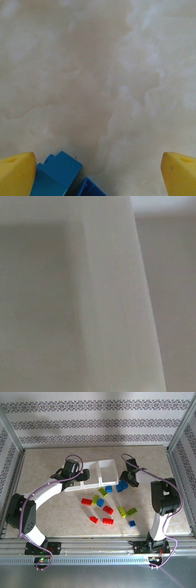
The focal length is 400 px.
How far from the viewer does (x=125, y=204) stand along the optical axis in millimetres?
171

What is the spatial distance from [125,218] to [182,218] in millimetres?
100

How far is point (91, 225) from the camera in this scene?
0.167m

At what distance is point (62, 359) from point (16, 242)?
0.240ft

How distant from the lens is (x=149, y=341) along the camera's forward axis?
15.5 cm

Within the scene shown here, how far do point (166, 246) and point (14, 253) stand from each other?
0.299 feet

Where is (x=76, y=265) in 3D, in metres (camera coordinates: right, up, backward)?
(-0.012, 0.017, -0.234)

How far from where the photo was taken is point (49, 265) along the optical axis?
9.46 inches

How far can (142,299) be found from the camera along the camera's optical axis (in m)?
0.159

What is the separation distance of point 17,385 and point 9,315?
0.038 meters

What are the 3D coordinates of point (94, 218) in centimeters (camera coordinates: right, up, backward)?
(-0.1, 3.1, -16.8)

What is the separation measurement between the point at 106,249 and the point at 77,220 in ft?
0.122

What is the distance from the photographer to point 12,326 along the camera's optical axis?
229mm

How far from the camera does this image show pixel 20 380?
221 millimetres

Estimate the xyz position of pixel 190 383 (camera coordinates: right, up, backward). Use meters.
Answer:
(0.054, -0.052, -0.228)

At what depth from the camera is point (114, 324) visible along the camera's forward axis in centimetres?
15.6

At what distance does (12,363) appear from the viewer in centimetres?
22.3
